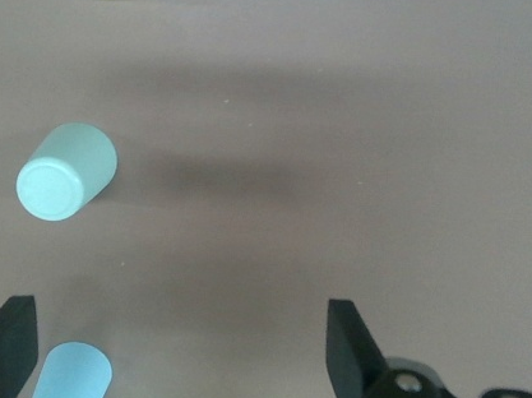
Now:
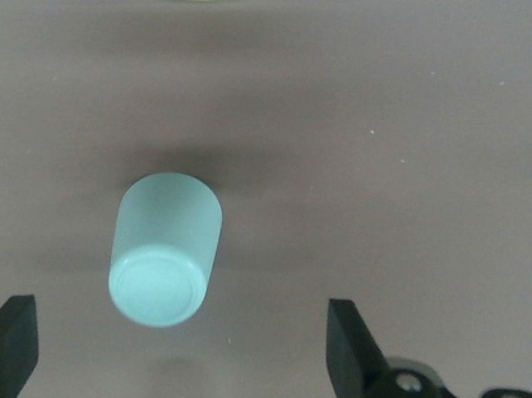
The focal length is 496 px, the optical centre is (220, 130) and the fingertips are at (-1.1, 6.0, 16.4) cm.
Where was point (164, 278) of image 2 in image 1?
[54, 183]
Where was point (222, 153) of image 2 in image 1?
[117, 112]
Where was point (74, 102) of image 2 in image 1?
[12, 65]
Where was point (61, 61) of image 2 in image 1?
[3, 35]
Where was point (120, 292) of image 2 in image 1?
[22, 190]
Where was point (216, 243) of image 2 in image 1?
[109, 177]
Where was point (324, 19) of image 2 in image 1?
[189, 16]
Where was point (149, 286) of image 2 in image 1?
[42, 187]
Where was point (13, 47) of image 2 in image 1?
out of view
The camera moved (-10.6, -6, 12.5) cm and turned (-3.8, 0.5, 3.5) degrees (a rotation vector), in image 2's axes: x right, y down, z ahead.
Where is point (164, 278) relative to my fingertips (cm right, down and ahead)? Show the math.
In image 1: (54, 183)
Lens distortion: small
Without the rotation = (54, 183) rotated by (3.8, -0.5, -3.5) degrees = (53, 160)
Shift in y = 160 - 278 = -118 px
Pixels from centre = 160 - 130 = 30 px
Depth = (focal length * move down - pixels from centre * move ahead) / shift = (496 * (-6) - 30 * 12.5) / (-118) = (-2976 - 375) / (-118) = -3351 / (-118) = 28.4 cm
Right of the camera = (x - centre x) * depth / focal length = (164 - 220) * 28.4 / 496 = -3.2 cm
Down from the camera = (y - centre y) * depth / focal length = (278 - 130) * 28.4 / 496 = 8.5 cm
From the fingertips = (right, down, depth) - fingertips = (-3.2, 8.5, 28.4) - (-1.1, 6.0, 16.4) = (-2.1, 2.5, 12.0) cm
If I closed now, would that point be between the fingertips? no
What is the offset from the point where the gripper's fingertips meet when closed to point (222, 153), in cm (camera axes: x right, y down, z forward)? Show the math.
In image 1: (117, 112)
Lens distortion: small
Without the rotation = (117, 112) rotated by (3.8, -0.5, -3.5) degrees = (110, 85)
Shift in x = 110 - 222 = -112 px
Pixels from centre = 110 - 220 = -110 px
Depth = (focal length * move right - pixels from centre * move ahead) / shift = (496 * (-10.6) - (-110) * 12.5) / (-112) = (-5257.6 - (-1375)) / (-112) = -3882.6 / (-112) = 34.7 cm
Right of the camera = (x - centre x) * depth / focal length = (222 - 220) * 34.7 / 496 = 0.1 cm
Down from the camera = (y - centre y) * depth / focal length = (153 - 130) * 34.7 / 496 = 1.6 cm
From the fingertips = (right, down, depth) - fingertips = (0.1, 1.6, 34.7) - (-1.1, 6.0, 16.4) = (1.2, -4.4, 18.3) cm
If I closed now, would that point be between the fingertips? no
